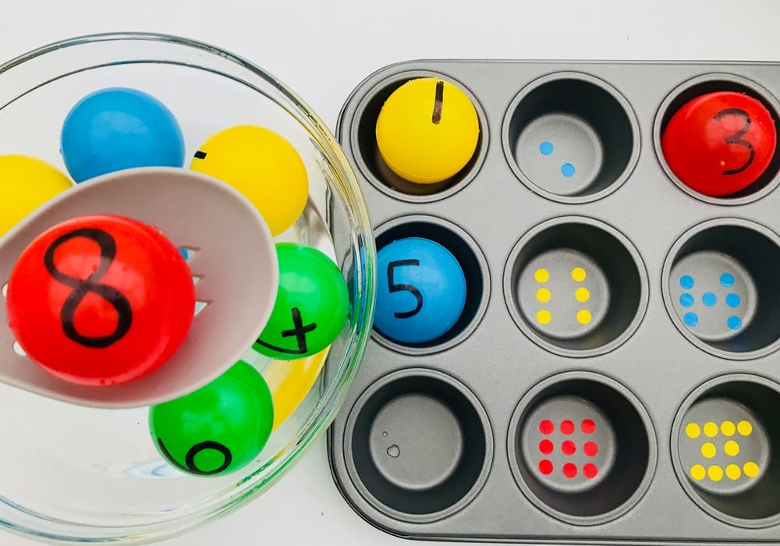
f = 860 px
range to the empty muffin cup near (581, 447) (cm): 45.2
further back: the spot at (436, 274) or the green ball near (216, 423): spot at (436, 274)
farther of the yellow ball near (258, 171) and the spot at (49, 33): spot at (49, 33)
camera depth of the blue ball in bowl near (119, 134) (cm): 37.1
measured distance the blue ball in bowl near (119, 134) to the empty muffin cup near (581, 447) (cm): 27.6
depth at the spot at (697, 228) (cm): 43.6
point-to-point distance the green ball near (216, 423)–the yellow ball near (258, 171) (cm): 10.8
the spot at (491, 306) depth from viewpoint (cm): 42.4
